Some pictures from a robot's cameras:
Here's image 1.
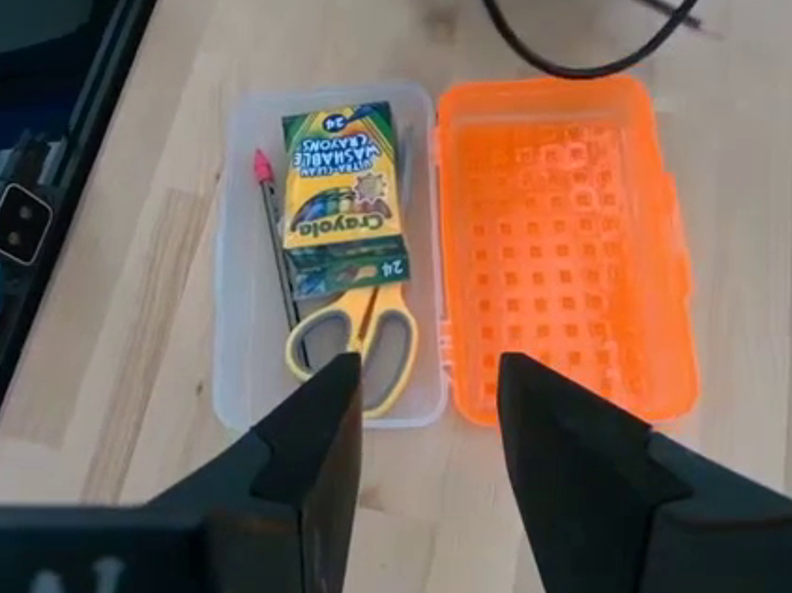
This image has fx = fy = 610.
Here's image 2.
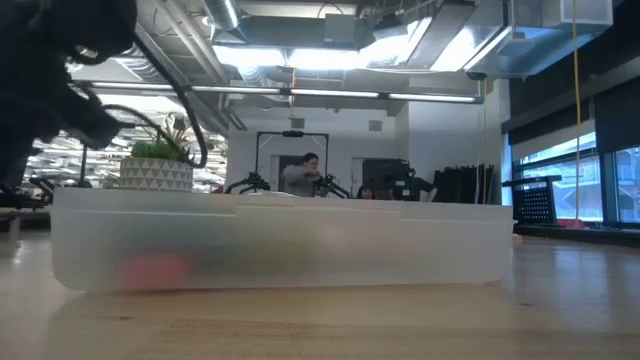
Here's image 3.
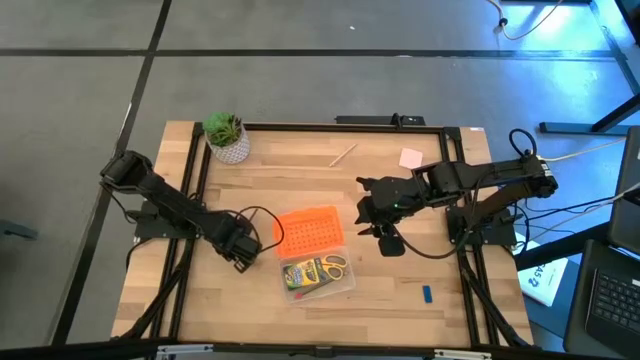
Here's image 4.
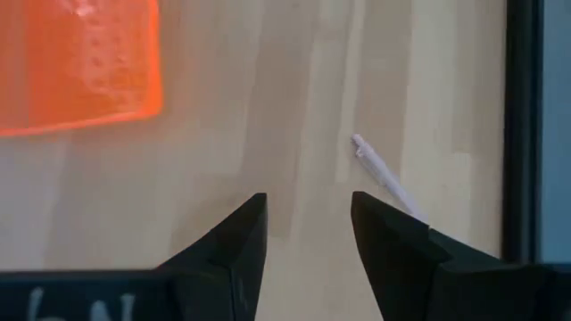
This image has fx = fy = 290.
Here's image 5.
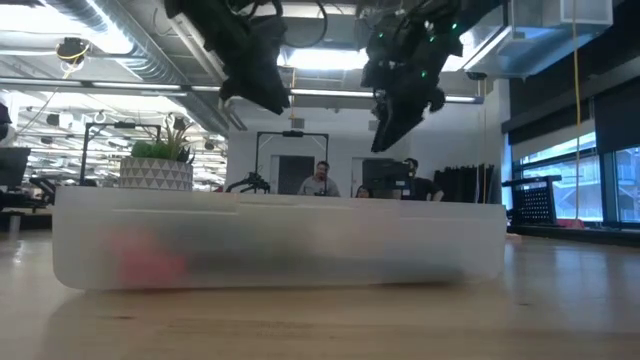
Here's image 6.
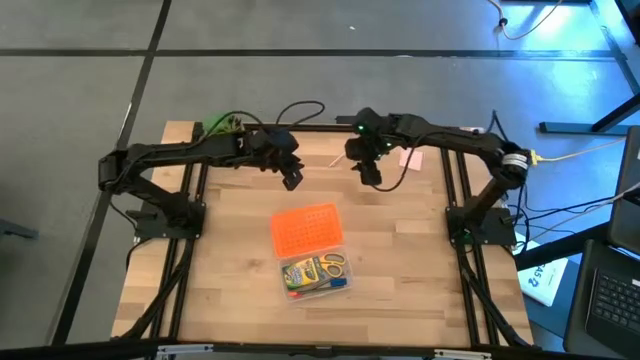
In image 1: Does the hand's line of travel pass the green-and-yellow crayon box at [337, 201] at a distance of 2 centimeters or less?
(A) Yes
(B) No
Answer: (B)
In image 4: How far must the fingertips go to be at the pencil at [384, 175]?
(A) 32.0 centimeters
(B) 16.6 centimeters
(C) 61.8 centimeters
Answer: (B)
